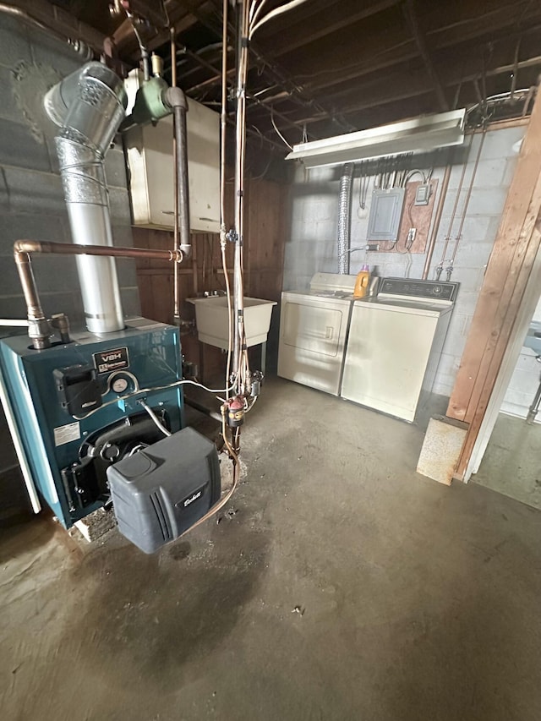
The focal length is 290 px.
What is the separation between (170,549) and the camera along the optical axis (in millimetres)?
1360

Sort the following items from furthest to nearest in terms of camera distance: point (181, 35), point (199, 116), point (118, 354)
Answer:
point (199, 116), point (181, 35), point (118, 354)

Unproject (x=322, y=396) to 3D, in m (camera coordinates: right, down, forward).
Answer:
(0.50, 0.35, 2.84)

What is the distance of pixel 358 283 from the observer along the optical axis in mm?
2746

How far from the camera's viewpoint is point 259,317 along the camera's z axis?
246 cm

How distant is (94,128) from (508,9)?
1860 millimetres

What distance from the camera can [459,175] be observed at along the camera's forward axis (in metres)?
2.46

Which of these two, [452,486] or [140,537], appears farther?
[452,486]

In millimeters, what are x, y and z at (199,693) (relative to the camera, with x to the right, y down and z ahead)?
(-223, 1041, 920)

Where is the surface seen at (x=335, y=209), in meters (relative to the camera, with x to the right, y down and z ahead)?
(0.68, -1.60, 3.11)

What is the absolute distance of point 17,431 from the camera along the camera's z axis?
50.3 inches

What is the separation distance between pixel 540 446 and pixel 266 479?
81.8 inches

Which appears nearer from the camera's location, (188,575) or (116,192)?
(188,575)

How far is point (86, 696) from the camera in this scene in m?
0.90

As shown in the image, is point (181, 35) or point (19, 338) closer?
point (19, 338)

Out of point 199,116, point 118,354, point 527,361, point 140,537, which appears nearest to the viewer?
point 140,537

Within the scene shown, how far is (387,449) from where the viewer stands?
2.12 metres

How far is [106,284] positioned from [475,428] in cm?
204

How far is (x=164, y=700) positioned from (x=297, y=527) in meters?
0.78

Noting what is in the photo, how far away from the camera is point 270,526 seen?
149cm

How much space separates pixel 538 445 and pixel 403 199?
7.60 ft

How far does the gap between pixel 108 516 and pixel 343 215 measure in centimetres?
304

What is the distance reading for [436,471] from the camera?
180 cm
